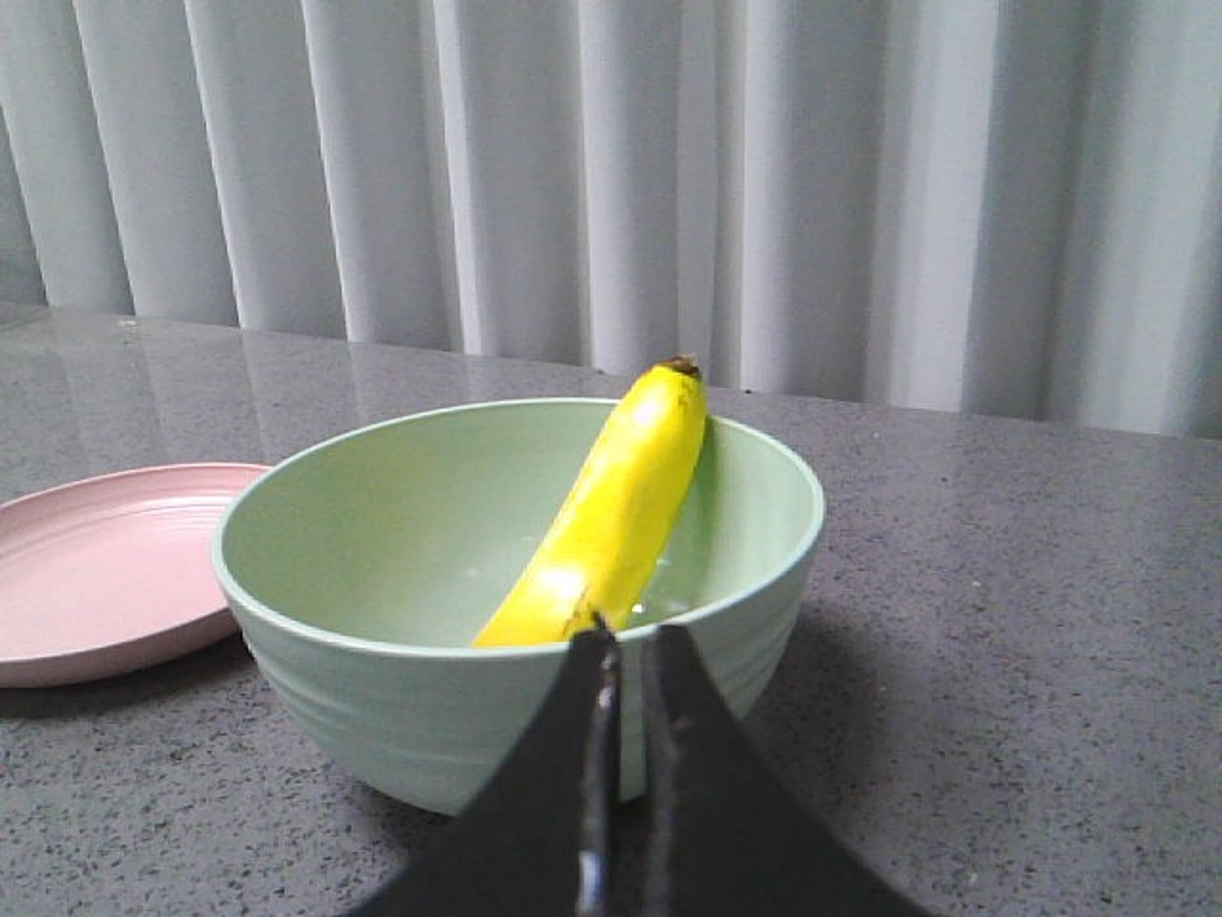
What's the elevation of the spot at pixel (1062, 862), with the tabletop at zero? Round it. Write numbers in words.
zero centimetres
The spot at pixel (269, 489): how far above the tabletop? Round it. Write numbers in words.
nine centimetres
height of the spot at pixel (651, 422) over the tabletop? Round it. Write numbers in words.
ten centimetres
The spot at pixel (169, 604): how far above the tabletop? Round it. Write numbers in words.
zero centimetres
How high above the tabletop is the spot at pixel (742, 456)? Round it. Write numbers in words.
nine centimetres
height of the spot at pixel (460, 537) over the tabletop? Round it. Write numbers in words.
five centimetres
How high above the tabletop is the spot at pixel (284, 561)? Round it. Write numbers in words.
seven centimetres
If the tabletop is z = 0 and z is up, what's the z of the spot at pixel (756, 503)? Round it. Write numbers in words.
seven centimetres
